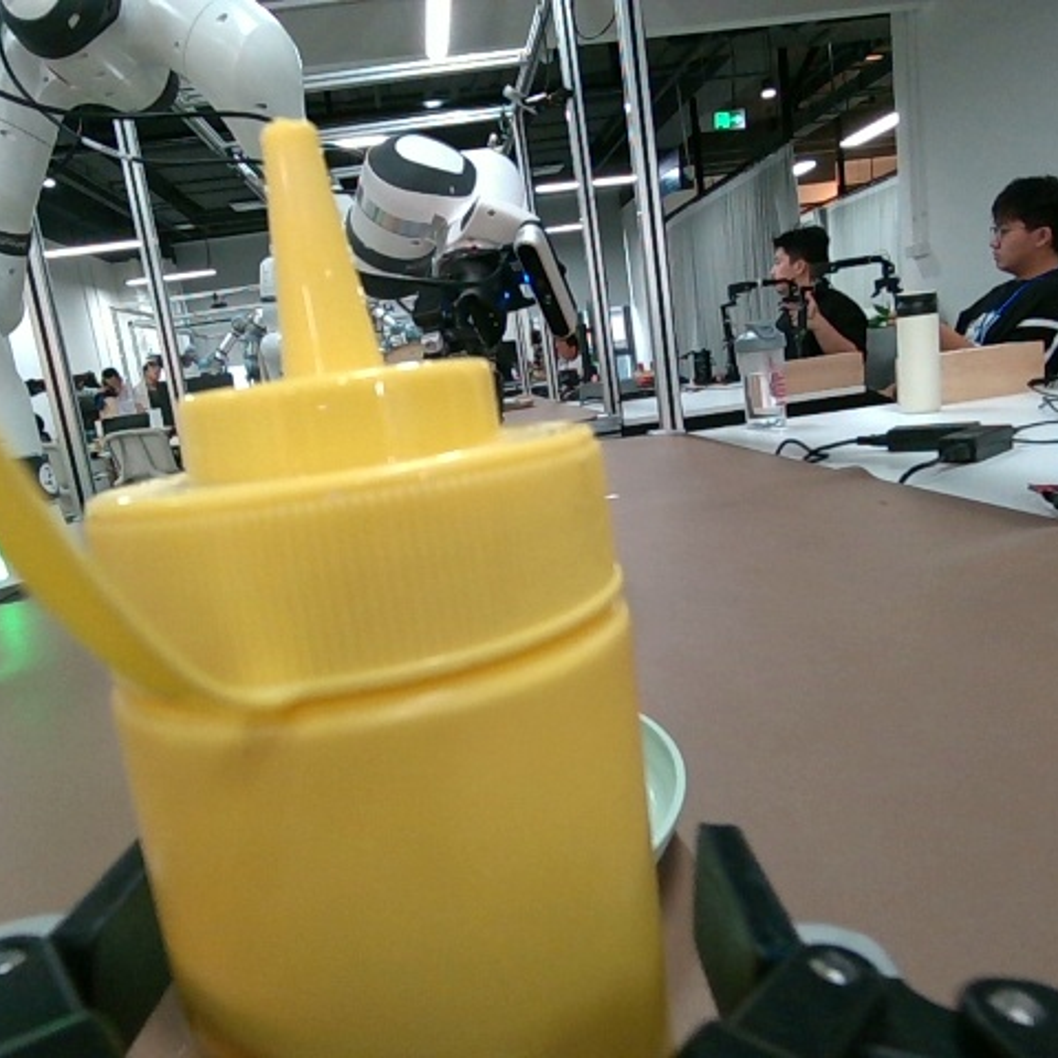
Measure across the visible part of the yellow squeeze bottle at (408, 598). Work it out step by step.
Actual size ≈ 5.8 cm
Opposite edges: (133, 643), (618, 565)
Apparent size = √((618 - 133)² + (643 - 565)²) = 491 px
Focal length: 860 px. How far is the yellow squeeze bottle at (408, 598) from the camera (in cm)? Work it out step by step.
Distance from the camera = focal length × actual size / apparent size = 860 × 5.8 / 491 = 10.2 cm
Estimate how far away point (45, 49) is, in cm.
74.8
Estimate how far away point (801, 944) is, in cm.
11.0
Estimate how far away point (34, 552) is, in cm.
7.5
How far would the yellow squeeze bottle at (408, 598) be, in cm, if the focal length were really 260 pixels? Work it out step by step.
Distance from the camera = focal length × actual size / apparent size = 260 × 5.8 / 491 = 3.1 cm
